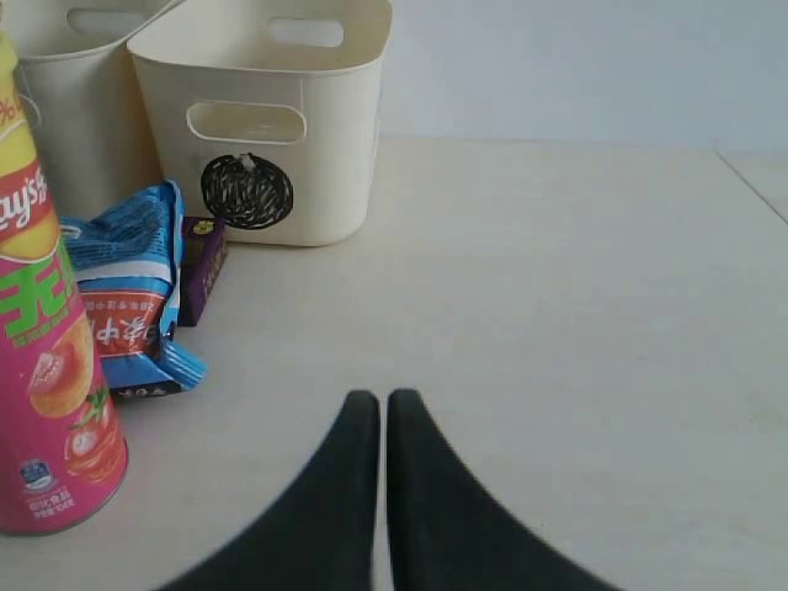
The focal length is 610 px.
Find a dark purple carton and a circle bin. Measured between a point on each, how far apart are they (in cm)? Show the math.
Dark purple carton: pixel (203, 233), depth ≈ 43.1 cm
Circle bin: pixel (264, 101), depth ≈ 39.5 cm
Gap across the image ≈ 9.7 cm
Depth gap = 43.1 − 39.5 = 3.6 cm
Distance = √(gap across the image² + depth gap²) = √(9.7² + 3.6²) = 10.3 cm
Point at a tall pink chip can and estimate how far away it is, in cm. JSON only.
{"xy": [64, 456], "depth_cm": 25.8}
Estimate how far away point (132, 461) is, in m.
0.311
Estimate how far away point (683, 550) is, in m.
0.283
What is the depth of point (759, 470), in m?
0.321
